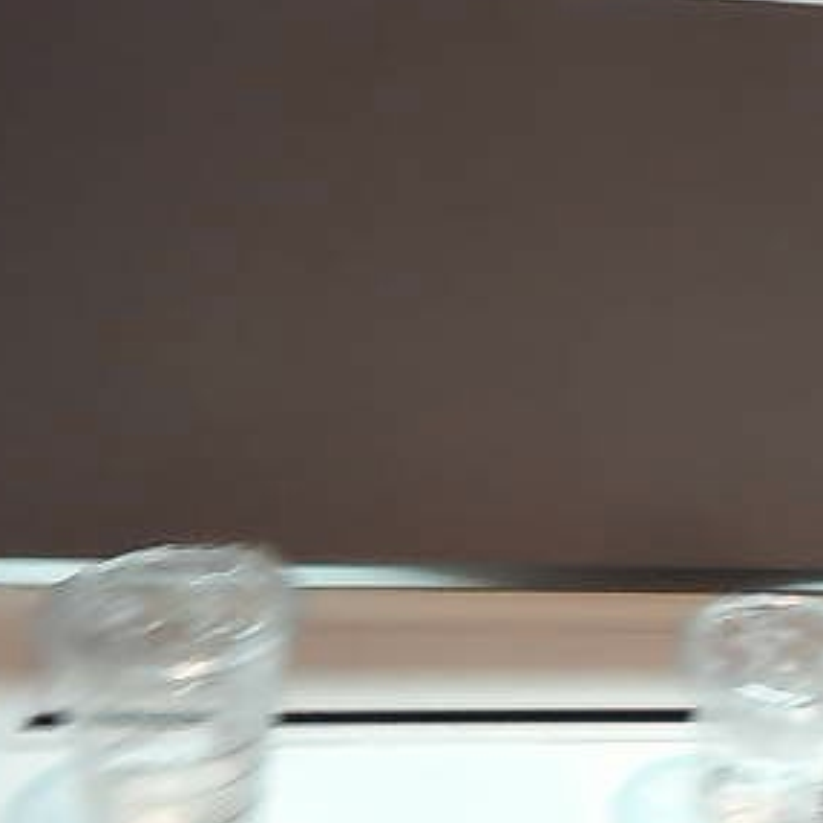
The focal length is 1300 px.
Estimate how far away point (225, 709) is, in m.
0.479
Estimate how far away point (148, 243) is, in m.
0.664
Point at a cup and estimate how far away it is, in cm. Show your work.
Pixel: (165, 643)
Edges: (72, 756), (272, 714)
Size in pixels = √((272 - 72)² + (756 - 714)²) = 204 px
Actual size ≈ 7.3 cm
Depth = focal length · actual size / size in pixels = 1300 · 7.3 / 204 = 46.5 cm
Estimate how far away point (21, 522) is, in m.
0.719
